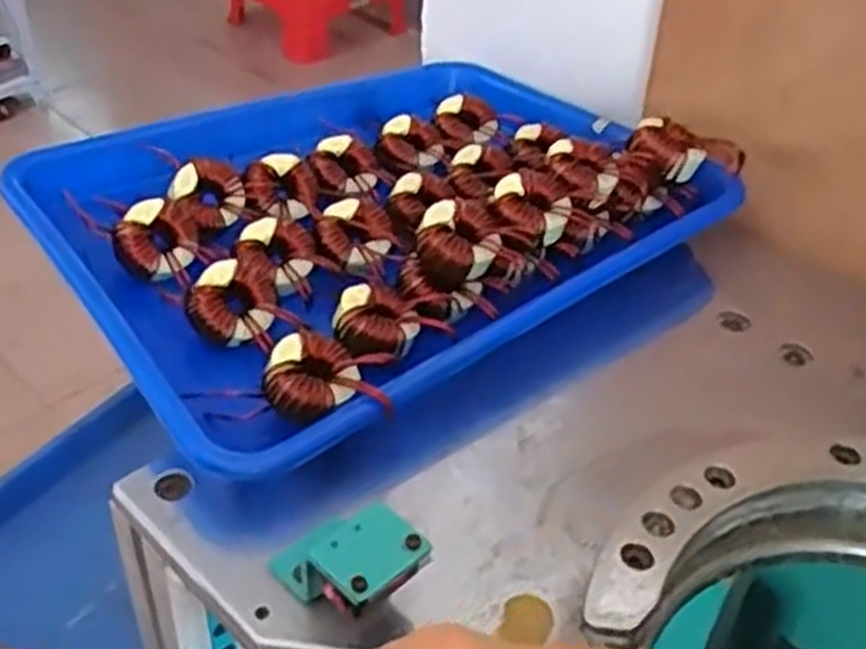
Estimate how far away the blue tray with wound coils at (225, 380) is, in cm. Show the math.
Opposite edges: (192, 467), (713, 163)
Real span ≈ 31.4 cm
Span in the image = √((713 - 192)² + (467 - 163)²) = 603 px
Focal length ≈ 960 px
Distance from the camera = focal length × real span / span in the image = 960 × 31.4 / 603 = 50.0 cm
